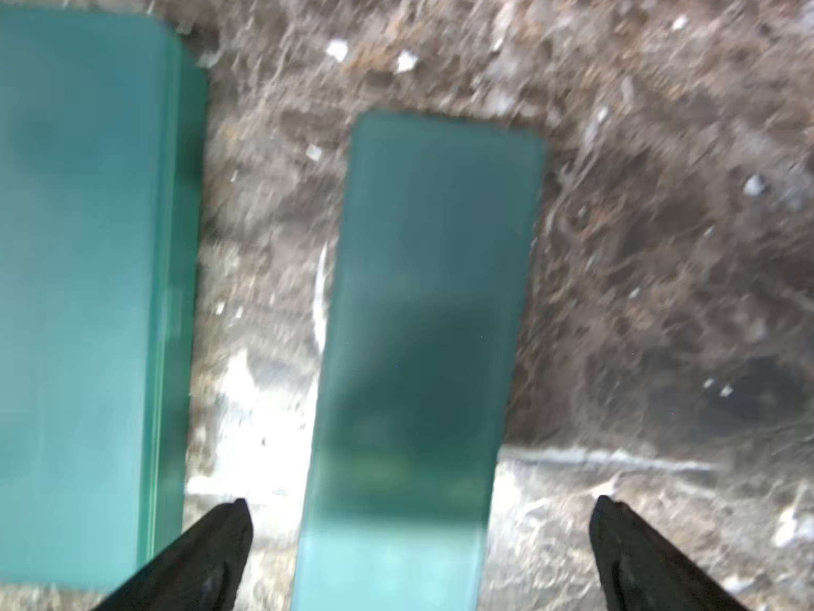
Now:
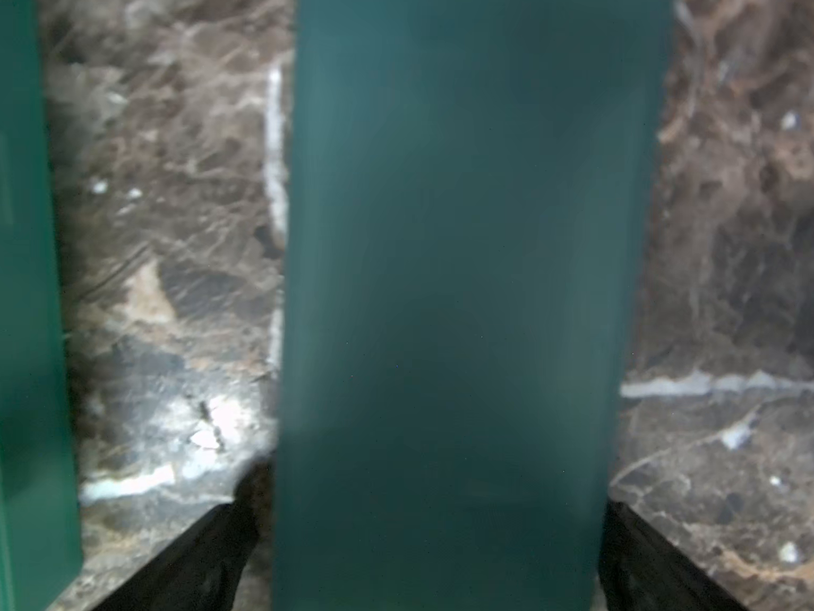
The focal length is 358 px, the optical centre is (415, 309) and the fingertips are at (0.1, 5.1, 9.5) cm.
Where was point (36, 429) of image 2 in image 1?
[171, 446]
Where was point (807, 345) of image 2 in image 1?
[651, 435]
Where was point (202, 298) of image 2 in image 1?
[270, 376]
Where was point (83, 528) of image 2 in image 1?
[184, 509]
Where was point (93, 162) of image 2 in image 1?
[217, 296]
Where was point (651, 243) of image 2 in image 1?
[545, 362]
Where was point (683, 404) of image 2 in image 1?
[566, 467]
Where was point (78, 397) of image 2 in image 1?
[191, 429]
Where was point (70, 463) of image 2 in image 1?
[182, 467]
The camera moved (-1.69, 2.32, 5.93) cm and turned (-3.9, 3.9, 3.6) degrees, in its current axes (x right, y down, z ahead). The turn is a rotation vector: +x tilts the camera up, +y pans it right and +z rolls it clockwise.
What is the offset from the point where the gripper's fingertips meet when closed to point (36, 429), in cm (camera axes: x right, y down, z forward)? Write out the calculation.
In image 1: (171, 446)
Lens distortion: small
With the camera's turn undone = (171, 446) rotated by (3.9, -3.9, -3.6) degrees = (149, 441)
Shift in x = 149 - 36 = 113 px
Pixels from centre = 149 - 415 = -266 px
Depth = (focal length * move right - pixels from centre * move ahead) / shift = (358 * (-1.69) - (-266) * 5.93) / 113 = (-605.02 - (-1577.38)) / 113 = 972.36 / 113 = 8.6 cm
Right of the camera ~ -9.2 cm
Down from the camera ~ 2.7 cm
From the fingertips = (right, down, depth) - fingertips = (-9.2, 2.7, 8.6) - (0.1, 5.1, 9.5) = (-9.3, -2.4, -0.9) cm
Between the fingers? no
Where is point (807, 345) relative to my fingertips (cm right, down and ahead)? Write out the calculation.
In image 1: (651, 435)
Lens distortion: small
With the camera's turn undone = (651, 435) rotated by (3.9, -3.9, -3.6) degrees = (620, 390)
Shift in x = 620 - 807 = -187 px
Pixels from centre = 620 - 415 = 205 px
Depth = (focal length * move right - pixels from centre * move ahead) / shift = (358 * (-1.69) - 205 * 5.93) / (-187) = (-605.02 - 1215.65) / (-187) = -1820.67 / (-187) = 9.7 cm
Right of the camera = (x - centre x) * depth / focal length = (807 - 415) * 9.7 / 358 = 10.6 cm
Down from the camera = (y - centre y) * depth / focal length = (345 - 309) * 9.7 / 358 = 1.0 cm
From the fingertips = (right, down, depth) - fingertips = (10.6, 1.0, 9.7) - (0.1, 5.1, 9.5) = (10.5, -4.1, 0.2) cm
Between the fingers? no
